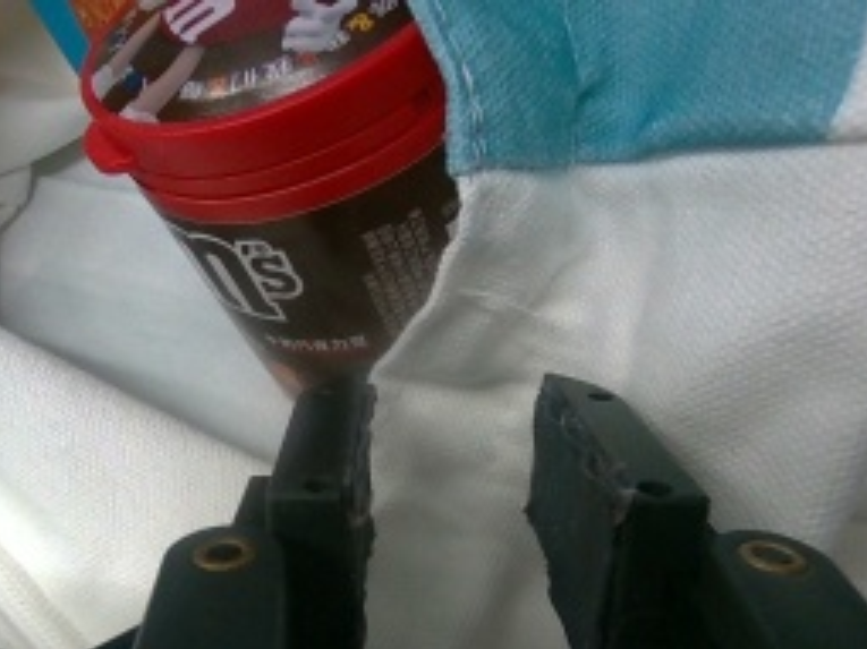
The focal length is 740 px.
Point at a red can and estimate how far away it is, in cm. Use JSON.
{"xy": [266, 100], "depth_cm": 9.1}
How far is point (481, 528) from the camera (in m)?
0.116
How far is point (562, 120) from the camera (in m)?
0.105
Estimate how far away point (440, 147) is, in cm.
10.0
